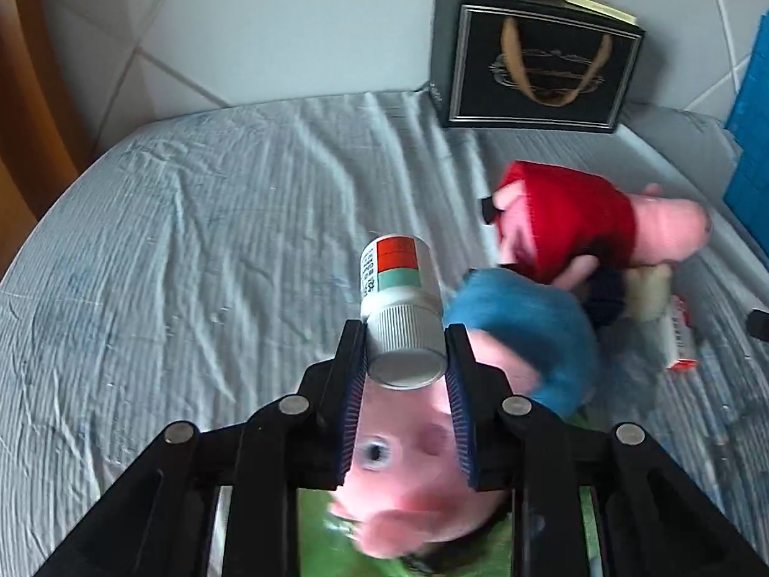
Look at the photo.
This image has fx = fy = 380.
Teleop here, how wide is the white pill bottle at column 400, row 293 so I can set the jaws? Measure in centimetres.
2.4 cm
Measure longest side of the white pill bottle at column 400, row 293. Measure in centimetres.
4.9 cm
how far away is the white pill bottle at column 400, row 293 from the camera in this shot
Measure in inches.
4.3 in
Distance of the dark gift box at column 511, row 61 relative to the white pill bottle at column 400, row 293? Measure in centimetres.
37.9 cm
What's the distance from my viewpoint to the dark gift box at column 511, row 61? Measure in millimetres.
392 mm
